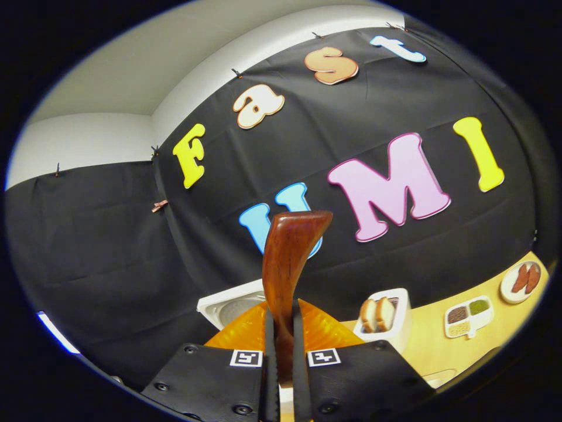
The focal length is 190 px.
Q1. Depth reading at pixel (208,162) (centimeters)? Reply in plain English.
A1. I'd say 81.5 centimetres.

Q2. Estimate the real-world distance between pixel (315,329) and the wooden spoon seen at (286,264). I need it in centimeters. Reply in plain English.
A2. Looks like 5.1 centimetres.

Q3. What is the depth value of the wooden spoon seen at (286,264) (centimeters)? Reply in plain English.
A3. I'd say 9.6 centimetres.

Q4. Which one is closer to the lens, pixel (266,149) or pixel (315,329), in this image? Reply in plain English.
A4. Pixel (315,329), by the look of it.

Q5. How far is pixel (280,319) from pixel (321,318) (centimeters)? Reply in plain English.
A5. 2.7 centimetres

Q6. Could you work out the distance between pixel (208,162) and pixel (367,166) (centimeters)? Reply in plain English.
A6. It comes to 68.6 centimetres.

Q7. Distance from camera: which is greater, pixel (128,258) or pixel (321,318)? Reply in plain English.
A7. It would be pixel (128,258).

